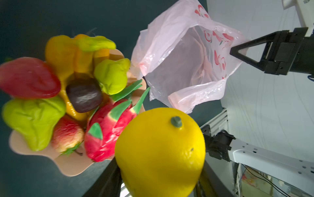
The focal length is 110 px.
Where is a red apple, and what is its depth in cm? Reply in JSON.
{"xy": [29, 78], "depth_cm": 14.4}
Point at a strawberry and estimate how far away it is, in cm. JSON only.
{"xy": [67, 134], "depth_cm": 19.5}
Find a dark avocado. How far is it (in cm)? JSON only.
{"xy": [83, 94], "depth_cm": 18.8}
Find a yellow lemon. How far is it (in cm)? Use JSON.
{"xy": [159, 153], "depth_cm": 6.2}
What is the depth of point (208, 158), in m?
0.556
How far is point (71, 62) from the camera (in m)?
0.190
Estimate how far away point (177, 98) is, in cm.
24.8
